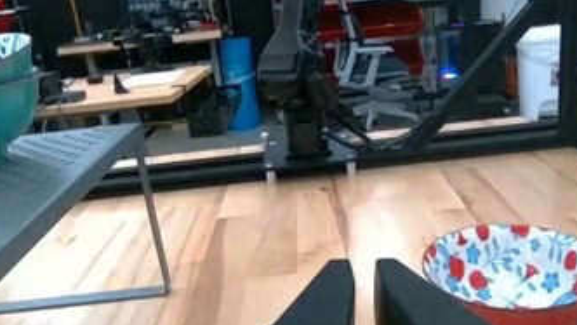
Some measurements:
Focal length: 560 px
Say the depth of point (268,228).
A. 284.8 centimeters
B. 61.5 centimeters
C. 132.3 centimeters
B
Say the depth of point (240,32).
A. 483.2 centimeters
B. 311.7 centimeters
A
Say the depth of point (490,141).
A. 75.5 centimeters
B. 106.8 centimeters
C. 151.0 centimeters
A
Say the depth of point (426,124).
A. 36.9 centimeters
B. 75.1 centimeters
B
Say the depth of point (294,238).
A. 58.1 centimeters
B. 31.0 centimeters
A
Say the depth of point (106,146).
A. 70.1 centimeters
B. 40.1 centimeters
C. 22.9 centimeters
B
